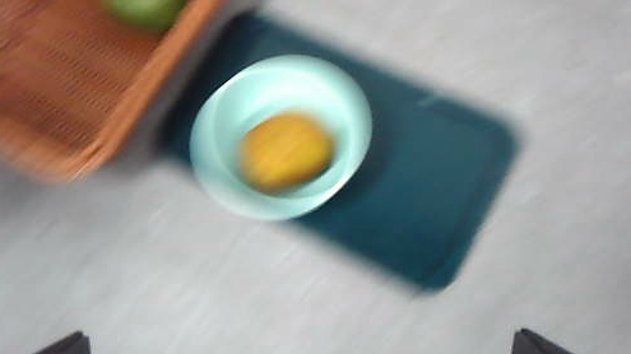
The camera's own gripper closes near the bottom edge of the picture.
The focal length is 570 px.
From the wrist camera view, how far is the bowl at (217, 124) from the fingertips? Give it in mm. Digits only. 331
